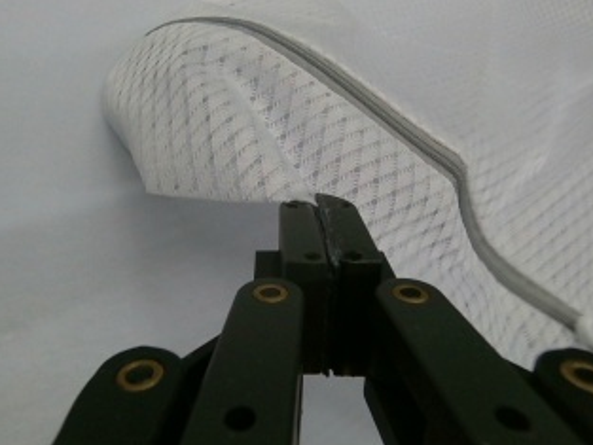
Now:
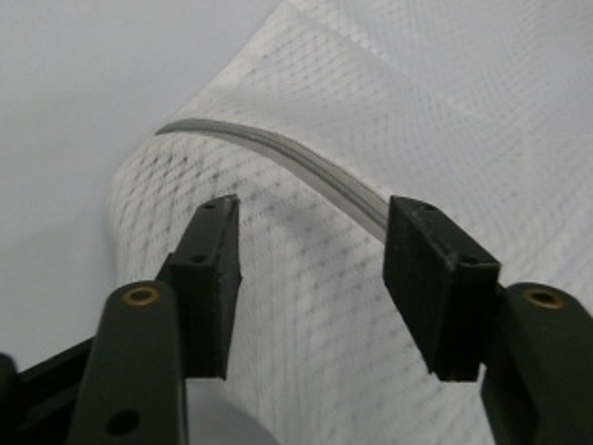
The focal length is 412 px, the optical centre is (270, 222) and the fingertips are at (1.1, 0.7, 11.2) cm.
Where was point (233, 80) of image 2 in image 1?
[218, 2]
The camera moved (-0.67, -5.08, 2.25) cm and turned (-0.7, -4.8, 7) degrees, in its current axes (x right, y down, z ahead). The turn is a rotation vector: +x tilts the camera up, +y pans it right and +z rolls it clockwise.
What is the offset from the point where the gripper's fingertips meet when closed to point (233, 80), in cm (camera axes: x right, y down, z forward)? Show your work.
Same point in image 1: (218, 2)
Lens distortion: small
Corrected for the turn = (218, 2) rotated by (0.7, 4.8, -7) degrees = (226, 4)
Parallax in y = 4 - 80 = -76 px
Pixels from centre = 4 - 222 = -218 px
Depth = (focal length × move down - pixels from centre × move ahead) / parallax = (412 × (-5.08) - (-218) × 2.25) / (-76) = (-2092.96 - (-490.5)) / (-76) = -1602.46 / (-76) = 21.1 cm
Right of the camera = (x - centre x) × depth / focal length = (233 - 270) × 21.1 / 412 = -1.9 cm
Down from the camera = (y - centre y) × depth / focal length = (80 - 222) × 21.1 / 412 = -7.3 cm
From the fingertips = (right, down, depth) - fingertips = (-1.9, -7.3, 21.1) - (1.1, 0.7, 11.2) = (-3.0, -8.0, 9.9) cm
Would closing now pinch that exact spot? no
